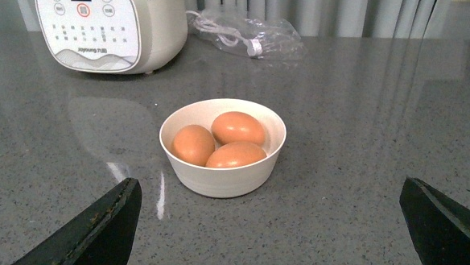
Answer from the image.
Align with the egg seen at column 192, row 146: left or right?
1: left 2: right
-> 1: left
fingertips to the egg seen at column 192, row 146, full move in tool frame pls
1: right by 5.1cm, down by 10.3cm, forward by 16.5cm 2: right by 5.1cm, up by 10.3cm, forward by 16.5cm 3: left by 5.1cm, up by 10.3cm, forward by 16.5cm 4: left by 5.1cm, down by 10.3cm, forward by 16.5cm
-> 4: left by 5.1cm, down by 10.3cm, forward by 16.5cm
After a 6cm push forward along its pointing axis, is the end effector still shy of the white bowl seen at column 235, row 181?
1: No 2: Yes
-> 2: Yes
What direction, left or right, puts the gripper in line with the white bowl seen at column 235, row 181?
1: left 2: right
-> 1: left
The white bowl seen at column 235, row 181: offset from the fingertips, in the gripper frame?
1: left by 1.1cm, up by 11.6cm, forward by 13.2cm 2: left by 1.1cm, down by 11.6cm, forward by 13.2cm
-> 2: left by 1.1cm, down by 11.6cm, forward by 13.2cm
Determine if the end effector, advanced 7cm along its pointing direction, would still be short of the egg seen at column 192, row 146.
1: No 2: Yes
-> 2: Yes
